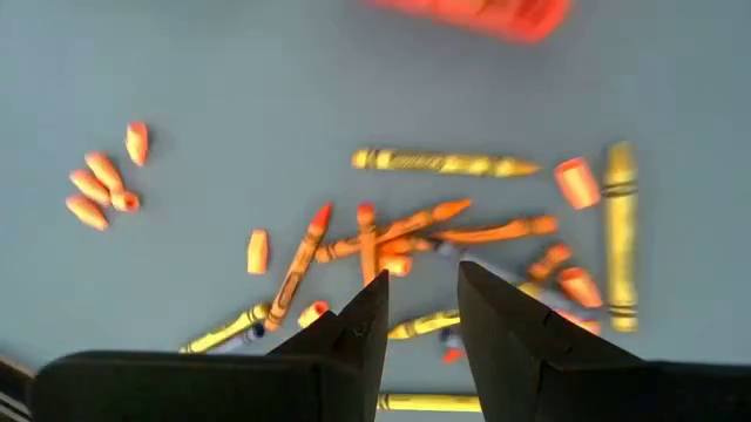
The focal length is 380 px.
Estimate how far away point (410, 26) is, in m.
0.190
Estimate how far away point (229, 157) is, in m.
0.229
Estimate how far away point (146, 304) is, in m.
0.270
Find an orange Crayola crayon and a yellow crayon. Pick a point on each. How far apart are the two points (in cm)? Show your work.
Orange Crayola crayon: at (82, 206), depth ≈ 25.4 cm
Yellow crayon: at (622, 164), depth ≈ 17.7 cm
Difference across the image ≈ 31.5 cm
Depth difference = 25.4 − 17.7 = 7.7 cm
Distance = √(difference across the image² + depth difference²) = √(31.5² + 7.7²) = 32.4 cm
